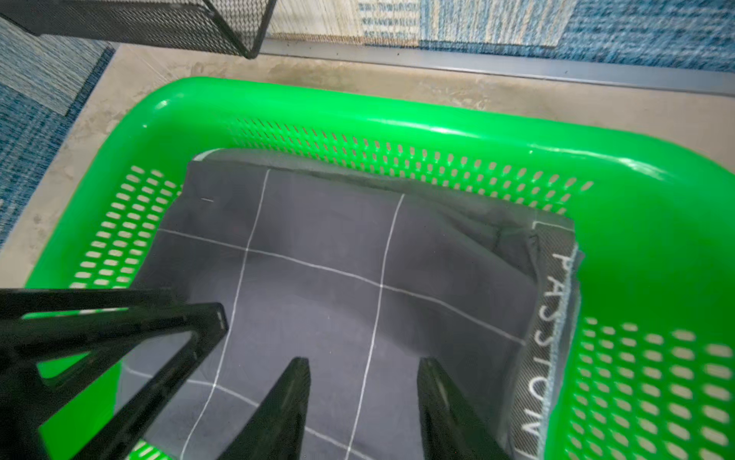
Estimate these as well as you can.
**Need depth of the basket near (397, 119) from the camera.**
~142 mm.

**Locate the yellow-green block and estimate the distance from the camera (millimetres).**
The camera can't see the yellow-green block from here.

**Can the camera see the folded pillowcase right now? Answer yes or no.**
Yes.

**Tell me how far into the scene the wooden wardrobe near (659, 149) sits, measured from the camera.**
No wooden wardrobe in view, so I can't say.

